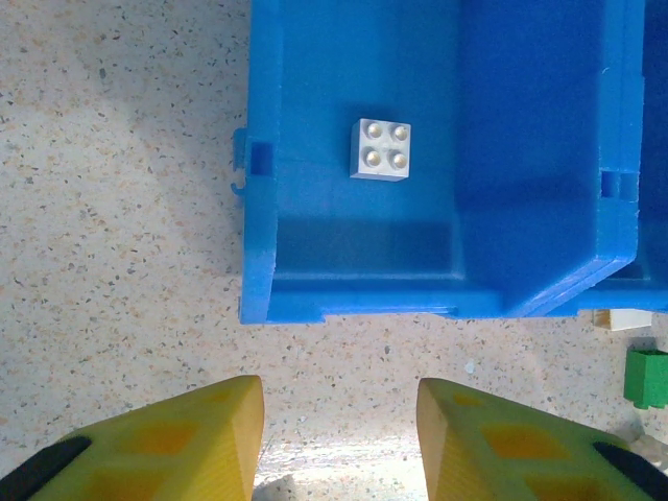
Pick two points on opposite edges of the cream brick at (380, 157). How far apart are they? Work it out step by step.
Physical span ~ 3.3 cm
Edge pixels: (379, 178), (382, 121)
Span in the image = sqrt((382 - 379)**2 + (178 - 121)**2) = 57 px
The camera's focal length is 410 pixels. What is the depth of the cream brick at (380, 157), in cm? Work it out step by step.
Depth = focal length * physical span / span in the image = 410 * 3.3 / 57 = 23.7 cm
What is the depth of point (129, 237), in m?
0.227
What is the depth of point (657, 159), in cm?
29.9
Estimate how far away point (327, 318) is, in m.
0.256
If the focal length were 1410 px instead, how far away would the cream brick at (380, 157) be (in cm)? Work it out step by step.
Depth = focal length * physical span / span in the image = 1410 * 3.3 / 57 = 81.6 cm
